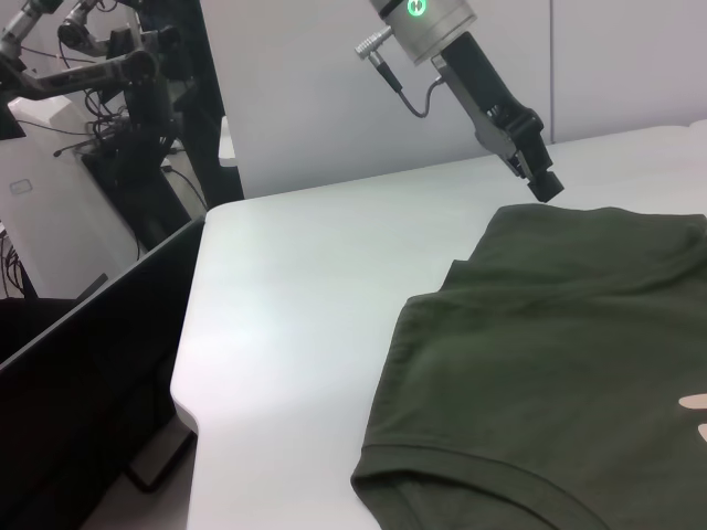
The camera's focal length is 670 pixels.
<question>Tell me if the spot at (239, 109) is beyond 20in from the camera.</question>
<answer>Yes.</answer>
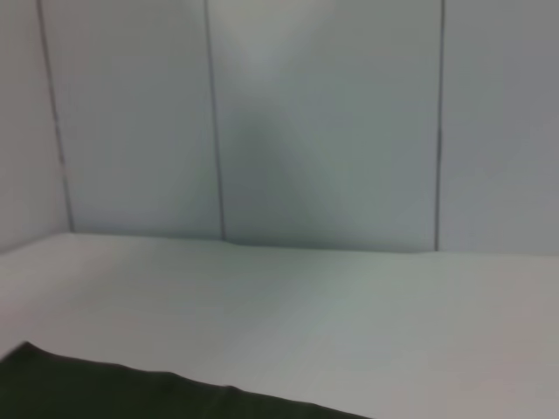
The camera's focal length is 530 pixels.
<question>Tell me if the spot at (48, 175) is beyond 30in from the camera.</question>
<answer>Yes.</answer>
